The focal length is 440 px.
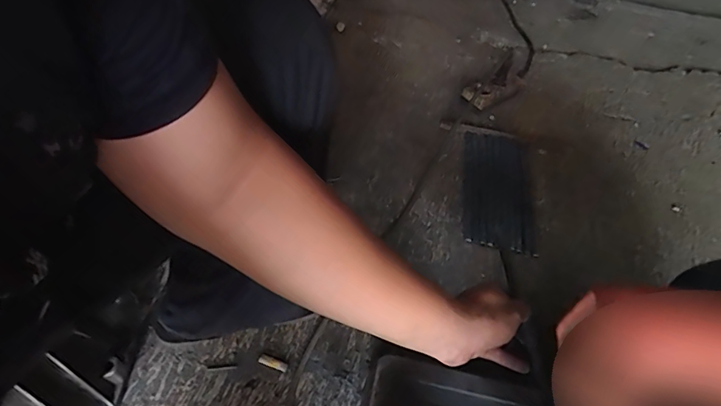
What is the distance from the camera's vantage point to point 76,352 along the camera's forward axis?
51.9 cm

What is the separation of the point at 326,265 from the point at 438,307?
11.3cm

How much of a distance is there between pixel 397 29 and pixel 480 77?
26.8 centimetres

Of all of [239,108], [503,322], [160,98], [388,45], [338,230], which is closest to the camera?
[160,98]

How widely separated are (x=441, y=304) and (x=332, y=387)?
28.9 cm

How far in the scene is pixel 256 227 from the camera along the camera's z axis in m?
0.316

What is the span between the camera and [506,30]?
1.246 meters

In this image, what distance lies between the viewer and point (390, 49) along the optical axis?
113.3 centimetres

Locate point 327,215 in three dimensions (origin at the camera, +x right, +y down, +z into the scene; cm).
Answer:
(-2.5, 1.0, 33.9)

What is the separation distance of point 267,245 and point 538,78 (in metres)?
1.001

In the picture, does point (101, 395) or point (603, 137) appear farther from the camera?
point (603, 137)

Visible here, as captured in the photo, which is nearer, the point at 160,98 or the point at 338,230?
the point at 160,98

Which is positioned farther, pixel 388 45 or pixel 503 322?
pixel 388 45

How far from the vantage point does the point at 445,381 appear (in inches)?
21.76

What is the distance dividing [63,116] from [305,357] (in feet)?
1.646

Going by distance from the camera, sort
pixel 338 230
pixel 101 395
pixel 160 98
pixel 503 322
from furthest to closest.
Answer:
pixel 101 395 → pixel 503 322 → pixel 338 230 → pixel 160 98

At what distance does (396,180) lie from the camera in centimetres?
82.8

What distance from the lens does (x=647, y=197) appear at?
83.4 cm

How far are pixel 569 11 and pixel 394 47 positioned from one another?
1.996 ft

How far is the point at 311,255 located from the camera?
337 mm

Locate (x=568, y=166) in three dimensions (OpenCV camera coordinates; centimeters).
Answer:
(40.2, -7.0, 85.7)

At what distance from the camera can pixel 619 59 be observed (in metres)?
1.102

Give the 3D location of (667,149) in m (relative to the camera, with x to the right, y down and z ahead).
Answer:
(0.625, -0.108, 0.903)
